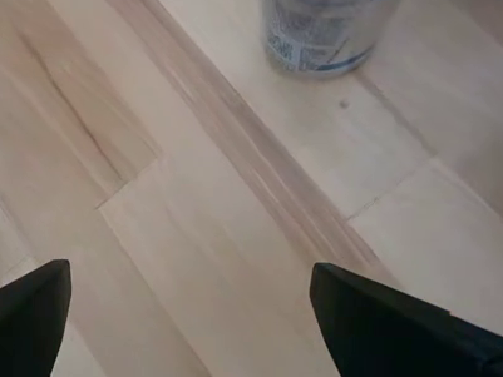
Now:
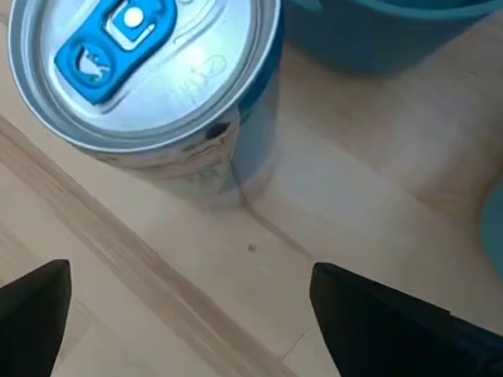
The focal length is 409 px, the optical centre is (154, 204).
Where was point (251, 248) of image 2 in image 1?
[343, 105]
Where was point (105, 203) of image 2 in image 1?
[196, 40]
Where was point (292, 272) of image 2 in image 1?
[381, 134]
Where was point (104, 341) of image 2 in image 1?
[166, 176]
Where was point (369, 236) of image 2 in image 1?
[474, 109]
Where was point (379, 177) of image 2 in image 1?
[502, 49]
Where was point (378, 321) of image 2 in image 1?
on the gripper
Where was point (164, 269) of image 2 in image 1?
[245, 114]
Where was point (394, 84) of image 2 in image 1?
out of view
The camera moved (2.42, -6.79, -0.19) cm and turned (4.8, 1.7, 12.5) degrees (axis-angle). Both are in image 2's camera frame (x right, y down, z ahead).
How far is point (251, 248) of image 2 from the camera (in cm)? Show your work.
Match in image 1: (343, 105)
Lens distortion: small
Corrected for the turn = (343, 105) rotated by (-4.8, -1.7, -12.5) degrees = (304, 106)
Parallax in y = 106 - 248 = -142 px
Pixels from centre = 106 - 204 = -98 px
Depth = (focal length × move down - pixels from centre × move ahead) / parallax = (409 × (-6.79) - (-98) × (-0.19)) / (-142) = (-2777.11 - 18.62) / (-142) = -2795.73 / (-142) = 19.7 cm
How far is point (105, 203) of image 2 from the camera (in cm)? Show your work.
Match in image 1: (196, 40)
Lens distortion: small
Corrected for the turn = (196, 40) rotated by (-4.8, -1.7, -12.5) degrees = (151, 75)
Parallax in y = 75 - 203 = -128 px
Pixels from centre = 75 - 204 = -129 px
Depth = (focal length × move down - pixels from centre × move ahead) / parallax = (409 × (-6.79) - (-129) × (-0.19)) / (-128) = (-2777.11 - 24.51) / (-128) = -2801.62 / (-128) = 21.9 cm
